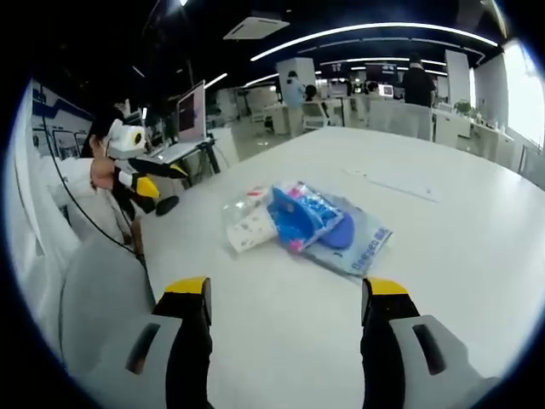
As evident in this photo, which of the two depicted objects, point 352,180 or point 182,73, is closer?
point 352,180

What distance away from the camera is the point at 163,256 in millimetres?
341

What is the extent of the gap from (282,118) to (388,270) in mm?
4317

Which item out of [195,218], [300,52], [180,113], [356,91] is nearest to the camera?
[195,218]

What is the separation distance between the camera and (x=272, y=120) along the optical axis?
14.279ft

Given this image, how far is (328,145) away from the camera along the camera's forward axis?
0.784m

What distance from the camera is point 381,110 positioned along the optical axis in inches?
38.21

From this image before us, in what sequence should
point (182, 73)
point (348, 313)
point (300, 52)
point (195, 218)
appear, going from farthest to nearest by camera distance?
point (300, 52), point (182, 73), point (195, 218), point (348, 313)

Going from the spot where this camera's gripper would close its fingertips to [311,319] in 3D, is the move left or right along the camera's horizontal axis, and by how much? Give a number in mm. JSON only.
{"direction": "right", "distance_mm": 27}

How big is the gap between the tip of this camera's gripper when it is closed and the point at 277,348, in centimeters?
14.0

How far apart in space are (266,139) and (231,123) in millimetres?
1521

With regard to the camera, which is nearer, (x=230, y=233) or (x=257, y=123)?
(x=230, y=233)

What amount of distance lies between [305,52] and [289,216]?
5.693 m

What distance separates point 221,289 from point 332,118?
138.34 inches

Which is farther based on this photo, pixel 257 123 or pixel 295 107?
pixel 257 123

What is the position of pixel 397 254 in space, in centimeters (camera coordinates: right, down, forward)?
(19.6, 9.5, 25.1)

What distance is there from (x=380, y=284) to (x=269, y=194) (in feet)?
1.105

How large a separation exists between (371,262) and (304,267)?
0.108 m

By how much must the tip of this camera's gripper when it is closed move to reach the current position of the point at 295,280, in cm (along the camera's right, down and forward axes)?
(0.9, 7.2, 13.0)

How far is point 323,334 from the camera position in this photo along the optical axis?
0.576 feet

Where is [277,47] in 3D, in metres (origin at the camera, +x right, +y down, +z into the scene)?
(-0.127, -3.969, 3.498)

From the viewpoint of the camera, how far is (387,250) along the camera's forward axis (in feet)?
0.863

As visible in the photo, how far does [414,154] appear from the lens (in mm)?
570

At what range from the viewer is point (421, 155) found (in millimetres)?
553

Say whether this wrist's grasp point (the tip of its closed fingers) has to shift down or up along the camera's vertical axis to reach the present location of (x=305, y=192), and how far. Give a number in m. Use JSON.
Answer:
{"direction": "up", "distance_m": 0.068}

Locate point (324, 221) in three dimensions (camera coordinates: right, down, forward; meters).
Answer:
(0.069, 0.037, 0.289)

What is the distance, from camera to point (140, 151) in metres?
0.286
